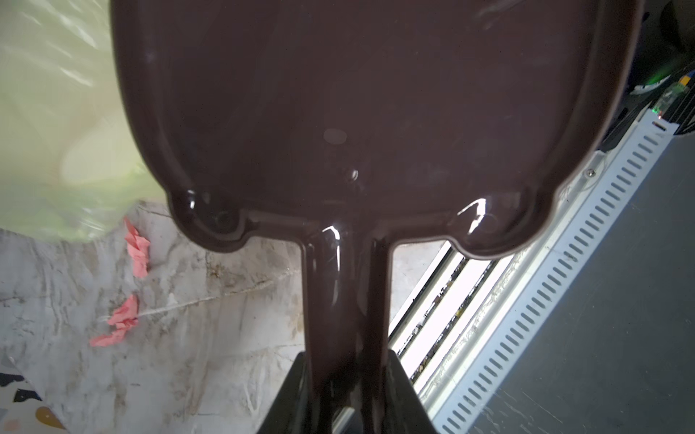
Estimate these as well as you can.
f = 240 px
Operator: So how far away from us is the spot at column 203, row 371 in this picture? Roughly is fine.
Robot: Roughly 36 cm
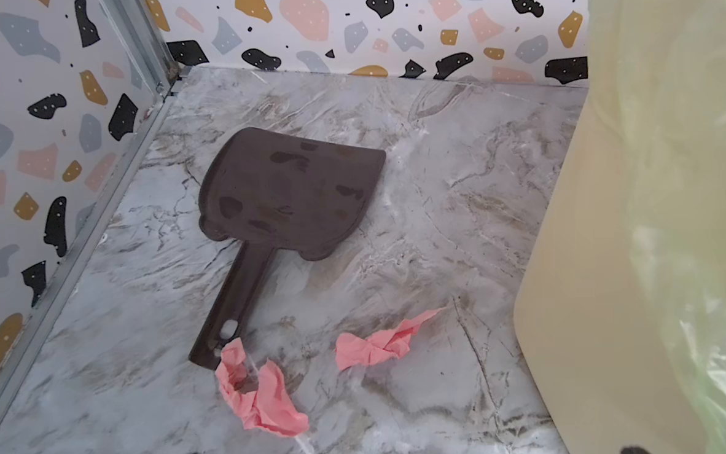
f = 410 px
Operator: So how far away from us is the spot at column 112, row 197 in this picture? Roughly is fine.
Robot: Roughly 44 cm
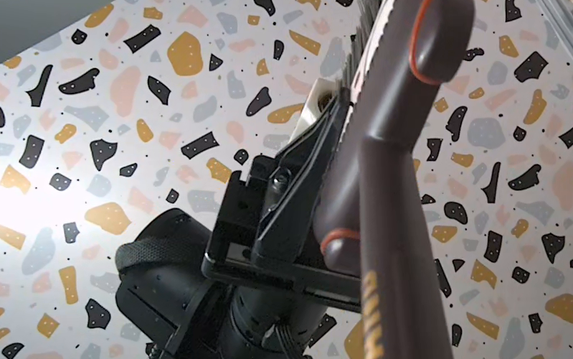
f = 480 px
Operator: So how far away from us is the spot at column 322, row 300 in this picture? Roughly is fine.
Robot: Roughly 25 cm
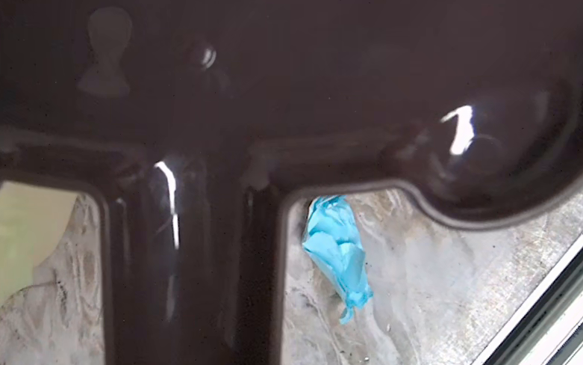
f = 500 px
Operator: So how far away from us is the spot at column 340, row 259 in this picture? Roughly is fine.
Robot: Roughly 34 cm
